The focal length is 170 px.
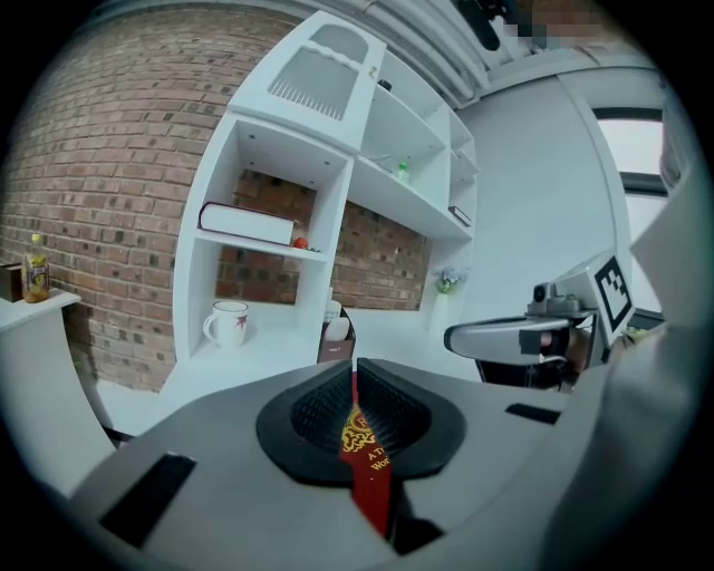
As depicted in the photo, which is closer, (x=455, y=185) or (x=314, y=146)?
(x=314, y=146)

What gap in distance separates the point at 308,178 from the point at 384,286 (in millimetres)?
596

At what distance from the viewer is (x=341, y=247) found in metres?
0.70

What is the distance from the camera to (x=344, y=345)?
0.41m

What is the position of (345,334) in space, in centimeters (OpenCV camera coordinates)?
(-2.2, 14.0, 40.9)

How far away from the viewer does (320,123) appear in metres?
0.28

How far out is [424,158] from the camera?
0.64 meters

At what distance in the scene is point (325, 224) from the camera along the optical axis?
39.6 centimetres

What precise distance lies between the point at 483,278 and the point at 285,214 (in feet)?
3.58

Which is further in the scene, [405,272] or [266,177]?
[405,272]

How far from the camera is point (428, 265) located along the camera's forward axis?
0.92m

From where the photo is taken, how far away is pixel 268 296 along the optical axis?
22.54 inches

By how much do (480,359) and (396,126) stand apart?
76.6 centimetres

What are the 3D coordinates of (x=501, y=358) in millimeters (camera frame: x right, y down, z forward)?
(110, 60, 94)

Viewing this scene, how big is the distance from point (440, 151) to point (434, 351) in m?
0.84

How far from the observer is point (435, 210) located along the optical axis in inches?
21.21

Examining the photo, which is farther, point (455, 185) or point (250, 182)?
point (455, 185)

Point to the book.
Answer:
[367, 453]
